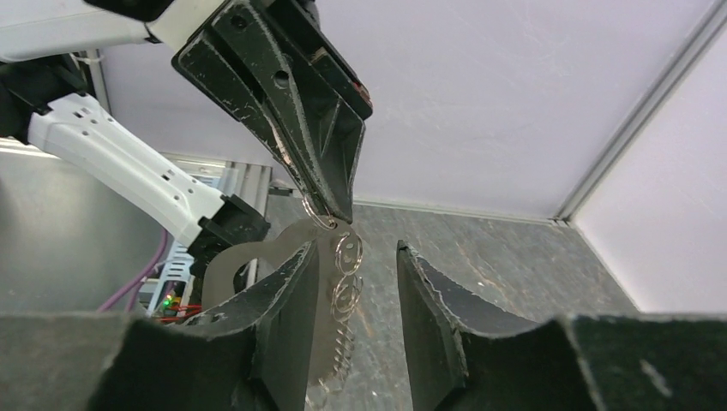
Camera distance of the point at <650, 121>? [inches]

Roughly 29.2 in.

Camera distance of the point at <521, 268>? [inches]

Roughly 27.9 in.

Camera distance of the point at <518, 34>? [inches]

Roughly 25.0 in.

Camera distance of the point at <33, 70>? [inches]

Roughly 14.3 in.

Camera distance of the point at <577, 258>? [inches]

Roughly 30.5 in.

Camera distance of the point at <18, 362>? [inches]

Roughly 1.3 in.

Work out how far the point at <462, 72> is from the camera's viewpoint. [inches]

Roughly 26.4 in.

What's the length of the vector from the point at <521, 268> to the point at <577, 258>? [inches]

Roughly 6.4 in.

